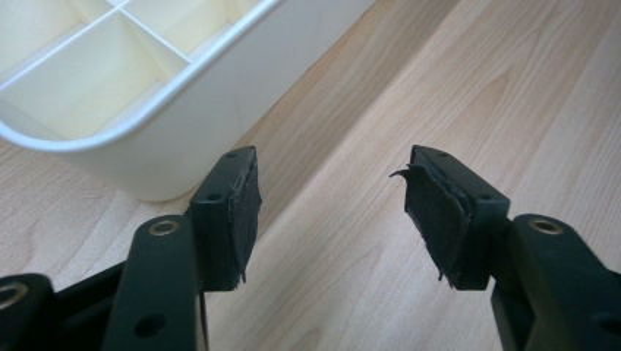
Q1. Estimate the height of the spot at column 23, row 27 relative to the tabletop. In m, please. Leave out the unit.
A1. 0.016

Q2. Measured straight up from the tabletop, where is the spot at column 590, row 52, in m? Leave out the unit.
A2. 0.000

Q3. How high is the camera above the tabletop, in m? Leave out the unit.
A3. 0.155

